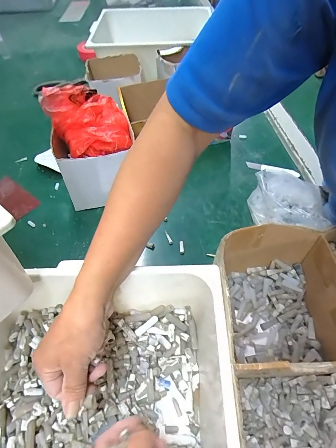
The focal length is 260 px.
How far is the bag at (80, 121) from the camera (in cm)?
45.9
